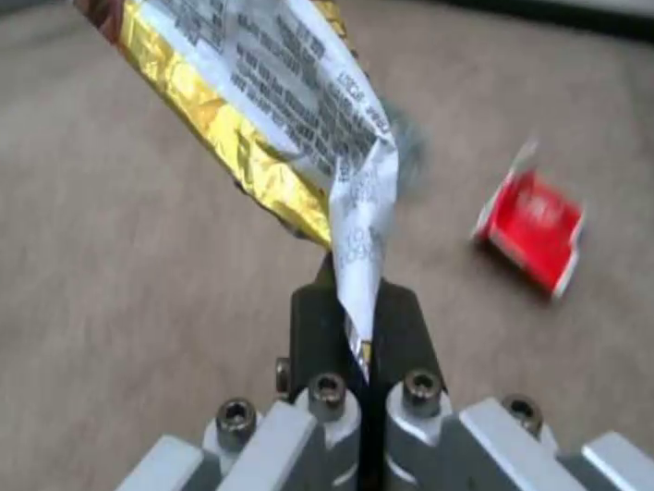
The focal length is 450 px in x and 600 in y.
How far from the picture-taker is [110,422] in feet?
0.938

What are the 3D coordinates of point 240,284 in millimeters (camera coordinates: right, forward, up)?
(-77, 391, -26)

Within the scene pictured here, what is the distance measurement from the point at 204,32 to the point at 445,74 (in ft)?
2.435

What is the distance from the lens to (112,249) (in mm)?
409

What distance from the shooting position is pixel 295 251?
0.432 m

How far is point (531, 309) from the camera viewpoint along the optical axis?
0.405m

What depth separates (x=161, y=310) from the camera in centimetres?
36.1

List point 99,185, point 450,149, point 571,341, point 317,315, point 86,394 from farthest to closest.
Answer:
point 450,149, point 99,185, point 571,341, point 86,394, point 317,315

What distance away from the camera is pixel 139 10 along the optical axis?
0.486 ft

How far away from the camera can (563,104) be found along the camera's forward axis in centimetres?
76.2

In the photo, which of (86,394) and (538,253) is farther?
(538,253)

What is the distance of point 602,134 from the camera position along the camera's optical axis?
2.279 feet

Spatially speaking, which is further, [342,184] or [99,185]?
[99,185]

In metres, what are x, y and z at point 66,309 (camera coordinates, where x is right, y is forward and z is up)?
(-0.214, 0.352, -0.039)

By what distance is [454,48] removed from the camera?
0.933m

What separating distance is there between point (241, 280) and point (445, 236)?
0.215 m

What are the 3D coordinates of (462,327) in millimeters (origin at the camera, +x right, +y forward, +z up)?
(113, 381, -52)

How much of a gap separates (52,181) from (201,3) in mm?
428

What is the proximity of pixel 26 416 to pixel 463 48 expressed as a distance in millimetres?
894

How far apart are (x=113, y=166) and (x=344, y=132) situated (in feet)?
1.519

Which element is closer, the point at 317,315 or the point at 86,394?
the point at 317,315

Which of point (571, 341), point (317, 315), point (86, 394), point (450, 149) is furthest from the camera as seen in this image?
point (450, 149)
